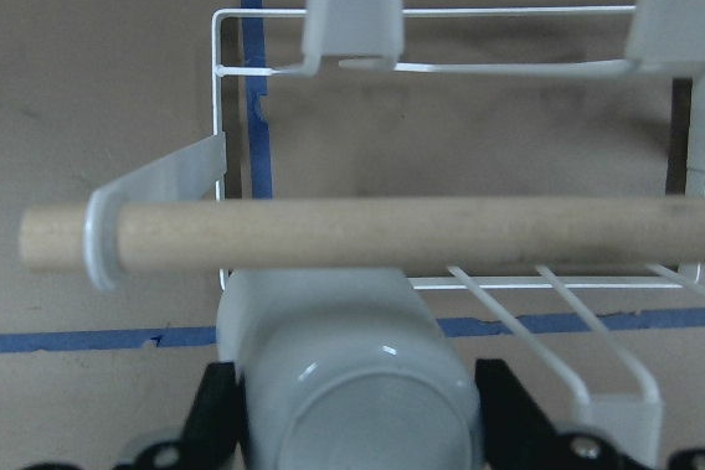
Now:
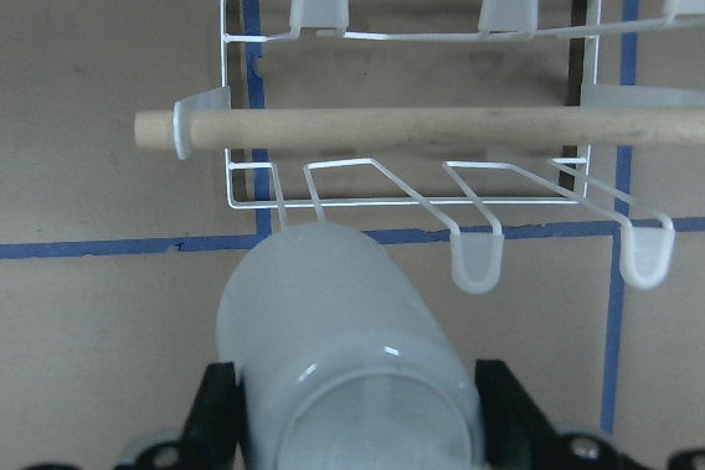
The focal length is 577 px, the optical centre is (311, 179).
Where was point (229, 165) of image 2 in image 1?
hidden
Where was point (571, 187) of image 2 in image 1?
[676, 268]
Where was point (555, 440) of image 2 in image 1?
on the gripper
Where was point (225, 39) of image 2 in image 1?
[218, 72]
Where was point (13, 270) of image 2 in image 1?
out of view
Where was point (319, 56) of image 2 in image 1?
[342, 93]
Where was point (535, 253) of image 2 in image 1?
[627, 351]
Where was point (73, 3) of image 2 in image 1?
[23, 26]
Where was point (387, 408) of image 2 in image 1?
moved
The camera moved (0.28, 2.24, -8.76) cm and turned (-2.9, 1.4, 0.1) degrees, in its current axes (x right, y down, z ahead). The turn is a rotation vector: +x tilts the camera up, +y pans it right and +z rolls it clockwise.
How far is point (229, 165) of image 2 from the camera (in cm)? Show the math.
In image 1: hidden, so can't triangulate
Depth ≈ 36.3 cm
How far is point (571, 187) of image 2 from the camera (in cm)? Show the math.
In image 1: (676, 268)
Lens distortion: small
Corrected for the turn = (676, 268) rotated by (2.9, -1.4, -0.1) degrees = (654, 237)
Parallax in x = 654 − 571 = 83 px
Pixels from centre = 654 − 311 = 343 px
Depth = (focal length × move right − pixels from centre × move ahead) ÷ parallax = (577 × 0.28 − 343 × (-8.76)) ÷ 83 = (161.56 − (-3004.68)) ÷ 83 = 3166.24 ÷ 83 = 38.1 cm
